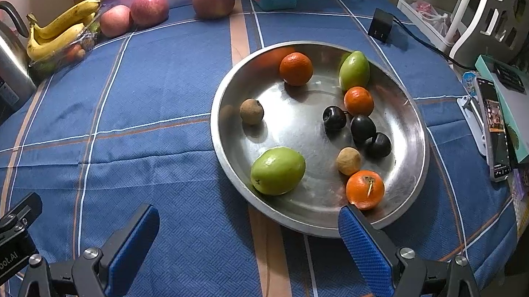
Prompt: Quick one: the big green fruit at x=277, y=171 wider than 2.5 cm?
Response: yes

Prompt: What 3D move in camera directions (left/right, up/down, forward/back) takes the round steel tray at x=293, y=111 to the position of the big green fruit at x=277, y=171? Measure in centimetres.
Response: 2.9 left, 5.8 down, 7.6 back

